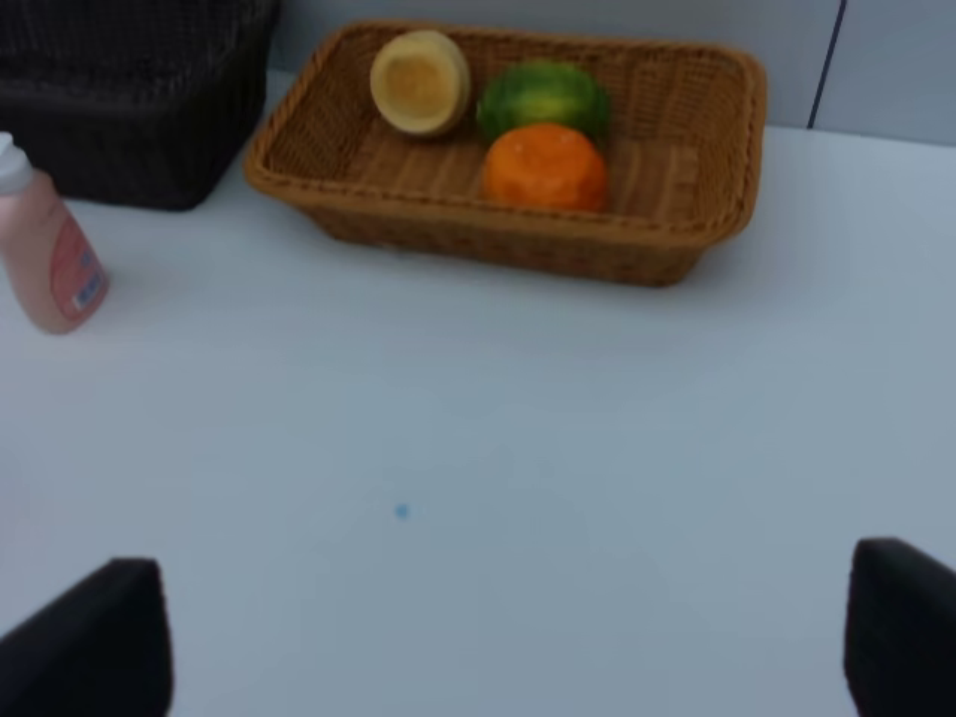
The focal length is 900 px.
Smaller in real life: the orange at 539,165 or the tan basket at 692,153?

the orange

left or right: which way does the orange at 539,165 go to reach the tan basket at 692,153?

right

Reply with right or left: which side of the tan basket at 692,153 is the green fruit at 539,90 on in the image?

left

